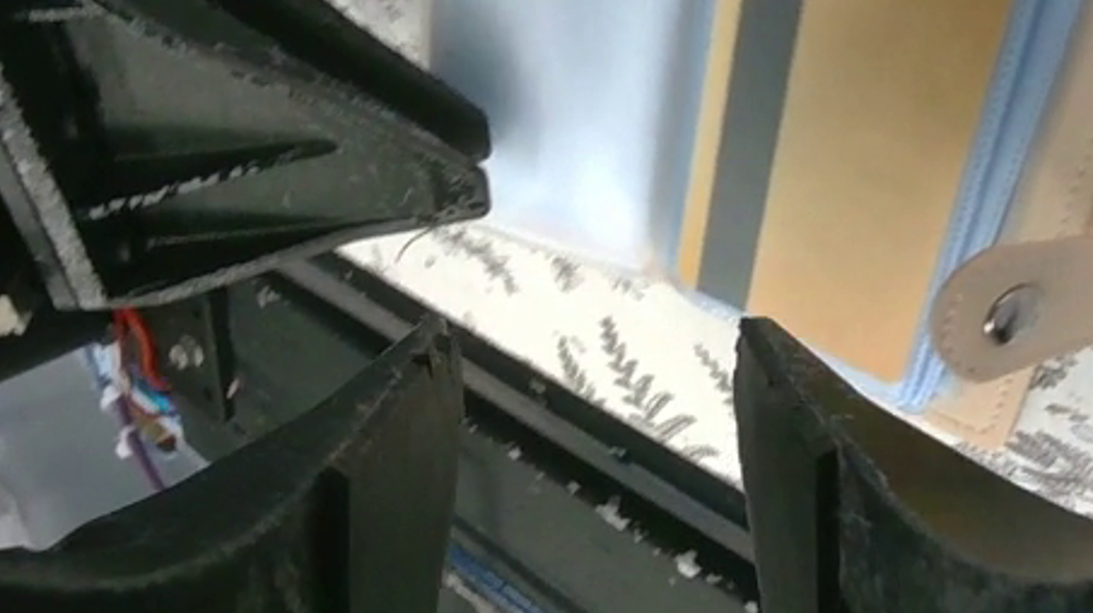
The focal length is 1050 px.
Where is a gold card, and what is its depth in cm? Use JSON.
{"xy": [860, 3], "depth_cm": 18.2}
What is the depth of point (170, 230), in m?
0.211
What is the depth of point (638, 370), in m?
0.265
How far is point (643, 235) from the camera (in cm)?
23.1
